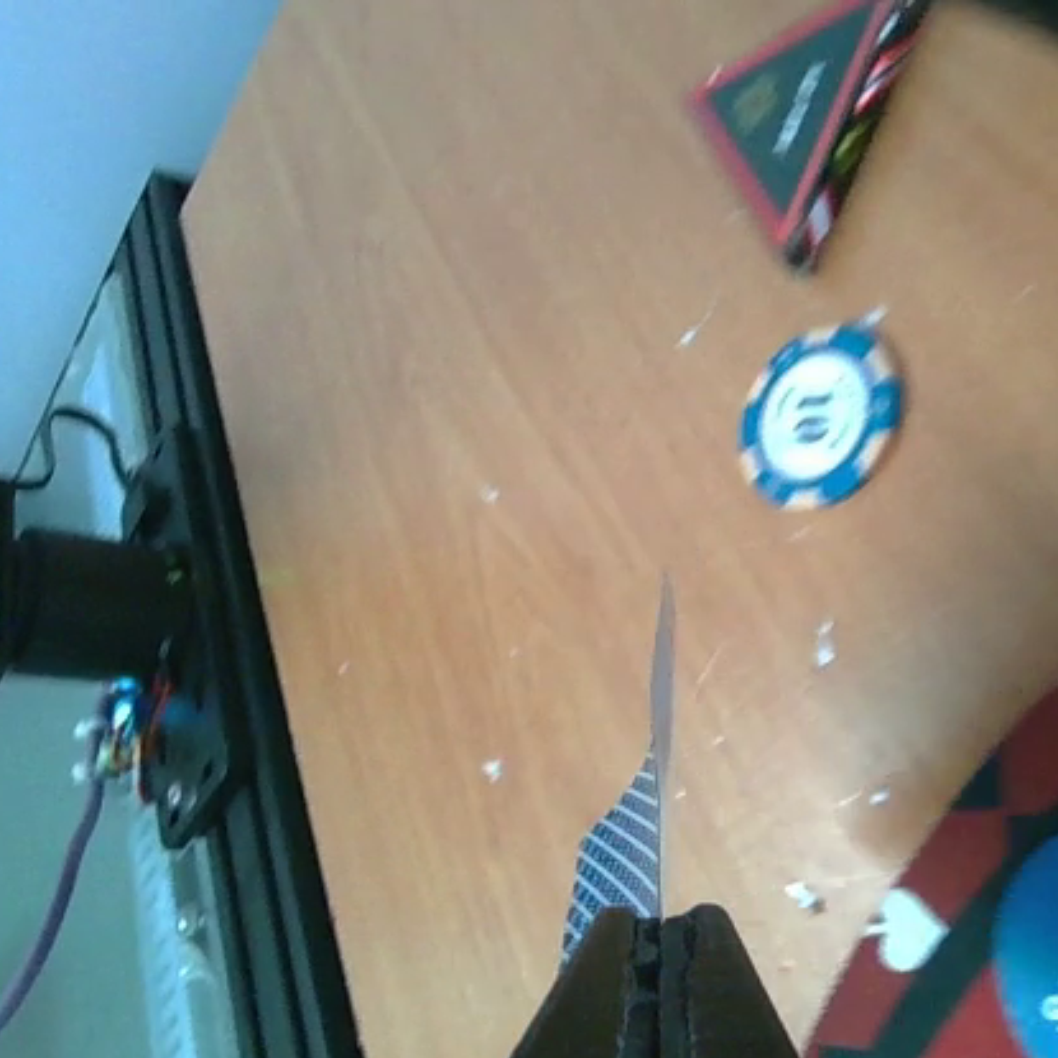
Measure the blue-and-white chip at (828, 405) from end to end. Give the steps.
Physical size ~ 4.0 cm
Opposite edges: (768, 495), (876, 334)
Size in the image = sqrt((876 - 768)**2 + (495 - 334)**2) = 194 px
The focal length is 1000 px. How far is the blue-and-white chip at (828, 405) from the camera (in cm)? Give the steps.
Depth = focal length * physical size / size in the image = 1000 * 4.0 / 194 = 20.6 cm
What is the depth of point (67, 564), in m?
0.390
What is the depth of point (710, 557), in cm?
23.3
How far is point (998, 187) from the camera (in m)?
0.193
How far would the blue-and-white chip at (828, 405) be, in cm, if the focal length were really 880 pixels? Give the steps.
Depth = focal length * physical size / size in the image = 880 * 4.0 / 194 = 18.1 cm
